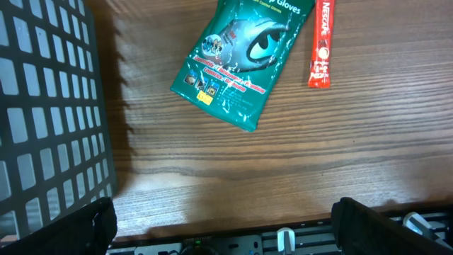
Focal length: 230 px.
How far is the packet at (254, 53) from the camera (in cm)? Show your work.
True size ~ 12.5 cm
Edges: (204, 30), (282, 66)
Size in pixels = sqrt((282 - 204)**2 + (66 - 30)**2) = 86 px
Depth = focal length * true size / size in pixels = 230 * 12.5 / 86 = 33.4 cm
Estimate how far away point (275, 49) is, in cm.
33.7
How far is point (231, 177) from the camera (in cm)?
36.9
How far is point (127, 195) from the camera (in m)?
0.370
